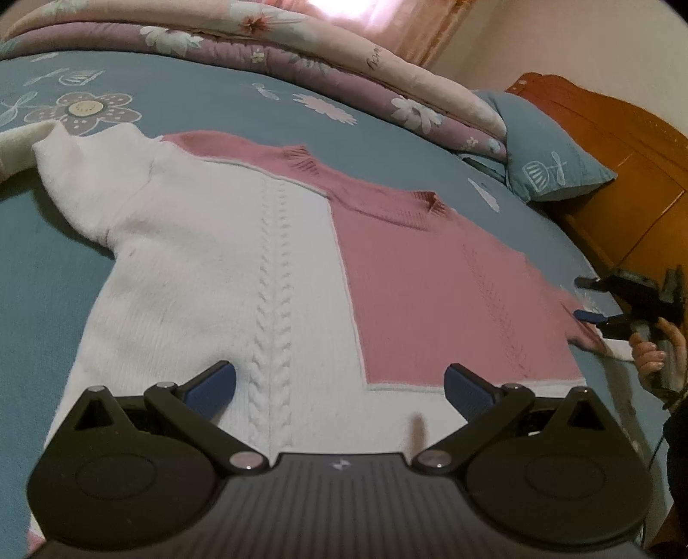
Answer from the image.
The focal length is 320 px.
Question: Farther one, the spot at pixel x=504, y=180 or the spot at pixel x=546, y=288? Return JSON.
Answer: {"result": "spot at pixel x=504, y=180"}

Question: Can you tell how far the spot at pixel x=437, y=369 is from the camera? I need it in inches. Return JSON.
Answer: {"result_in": 8}

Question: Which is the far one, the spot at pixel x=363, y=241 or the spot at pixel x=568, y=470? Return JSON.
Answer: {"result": "spot at pixel x=363, y=241"}

